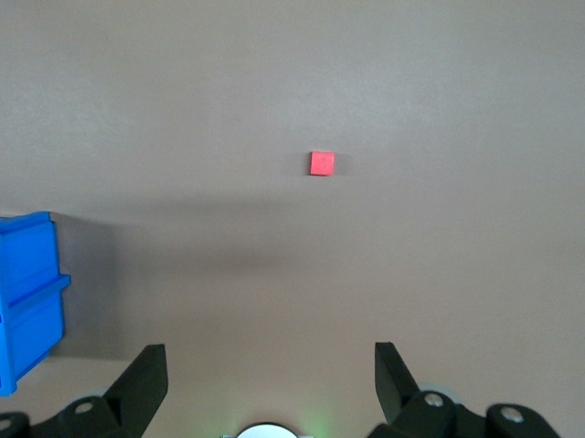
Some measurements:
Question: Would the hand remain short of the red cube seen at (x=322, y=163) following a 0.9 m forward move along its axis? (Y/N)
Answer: N

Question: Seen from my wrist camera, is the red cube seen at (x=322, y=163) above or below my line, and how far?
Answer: A correction of 0.103 m up.

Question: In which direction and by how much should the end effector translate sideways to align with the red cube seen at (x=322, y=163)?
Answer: About 0.058 m to the right.

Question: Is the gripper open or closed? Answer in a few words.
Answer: It is open.

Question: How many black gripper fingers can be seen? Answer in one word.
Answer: Two

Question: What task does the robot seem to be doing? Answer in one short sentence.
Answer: It seems to be getting ready to pick up a small red cube, perhaps to put it in the blue bin.

